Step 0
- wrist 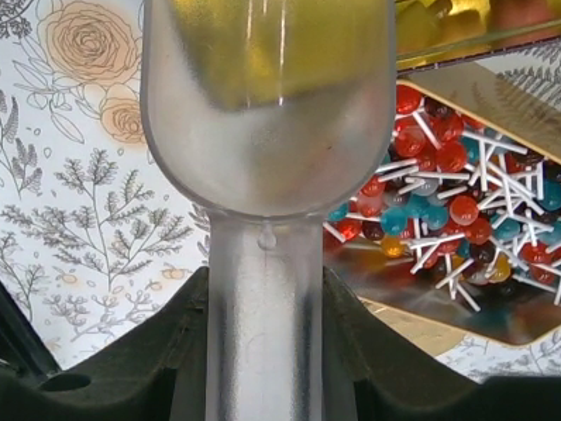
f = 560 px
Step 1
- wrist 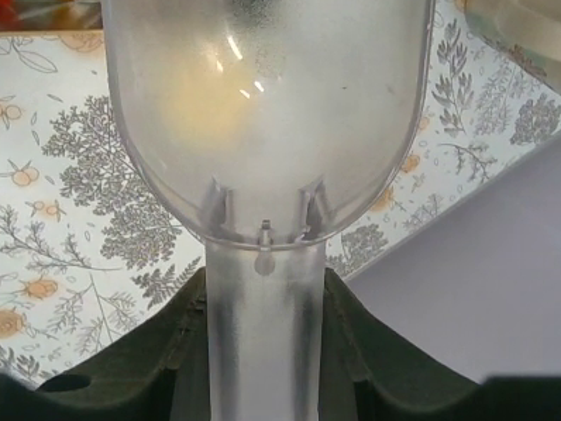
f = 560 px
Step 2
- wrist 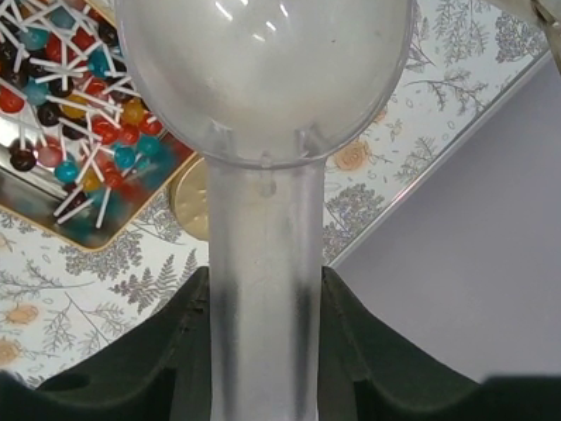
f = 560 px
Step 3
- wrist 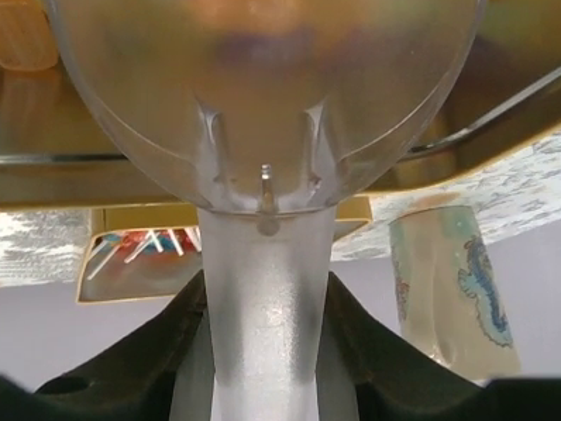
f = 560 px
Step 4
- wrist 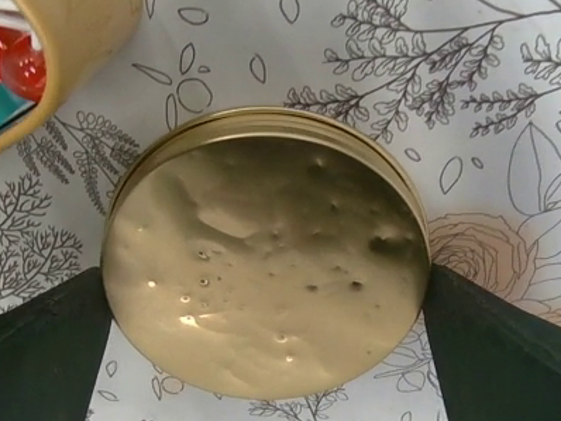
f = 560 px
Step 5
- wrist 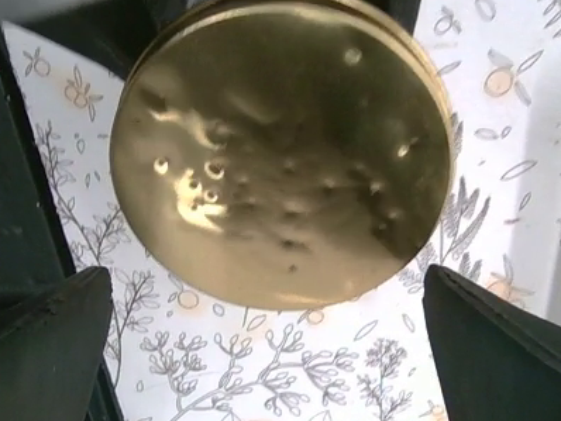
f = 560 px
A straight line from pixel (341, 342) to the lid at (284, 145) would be 5.5 inches long.
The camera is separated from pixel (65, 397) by 4.5 inches.
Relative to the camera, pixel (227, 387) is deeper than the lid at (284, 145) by 5.2 inches.
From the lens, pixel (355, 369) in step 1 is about 3.2 inches away.
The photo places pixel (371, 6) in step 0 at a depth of 3.9 inches.
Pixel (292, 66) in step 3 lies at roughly 3.4 inches from the camera.
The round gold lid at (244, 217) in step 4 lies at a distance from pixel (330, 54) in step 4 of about 1.6 inches.
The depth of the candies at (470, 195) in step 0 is 10.9 inches.
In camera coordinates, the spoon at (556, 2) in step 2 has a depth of 9.2 inches.
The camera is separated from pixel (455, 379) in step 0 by 3.0 inches.
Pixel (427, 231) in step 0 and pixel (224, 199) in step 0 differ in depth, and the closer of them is pixel (224, 199) in step 0.
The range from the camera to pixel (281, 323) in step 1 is 4.4 inches.
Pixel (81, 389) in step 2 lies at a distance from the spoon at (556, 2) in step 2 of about 9.6 inches.
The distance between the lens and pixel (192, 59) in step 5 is 4.7 inches.
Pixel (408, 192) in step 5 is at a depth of 5.3 inches.
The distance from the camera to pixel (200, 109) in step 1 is 3.7 inches.
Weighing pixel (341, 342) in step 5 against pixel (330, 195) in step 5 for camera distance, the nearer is pixel (330, 195) in step 5.
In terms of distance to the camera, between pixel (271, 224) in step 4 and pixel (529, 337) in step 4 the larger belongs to pixel (271, 224) in step 4.
